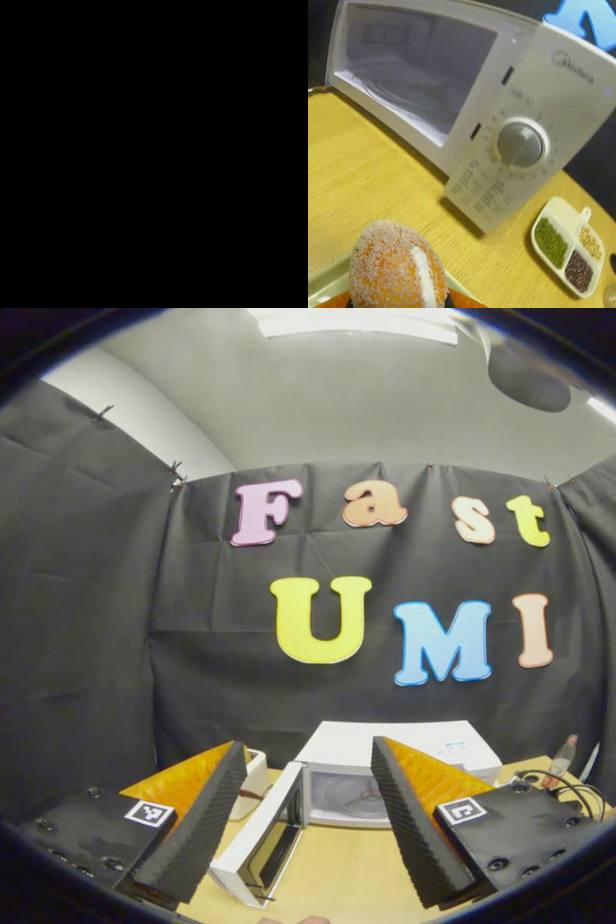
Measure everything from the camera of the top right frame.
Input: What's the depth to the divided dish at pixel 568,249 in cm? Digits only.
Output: 29
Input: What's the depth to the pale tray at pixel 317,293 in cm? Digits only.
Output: 12
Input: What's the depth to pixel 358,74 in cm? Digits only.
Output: 35
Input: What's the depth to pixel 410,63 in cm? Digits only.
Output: 45
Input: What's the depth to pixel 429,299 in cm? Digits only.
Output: 9
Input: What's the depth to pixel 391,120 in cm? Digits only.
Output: 31
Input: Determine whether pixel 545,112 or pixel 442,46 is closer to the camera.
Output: pixel 545,112
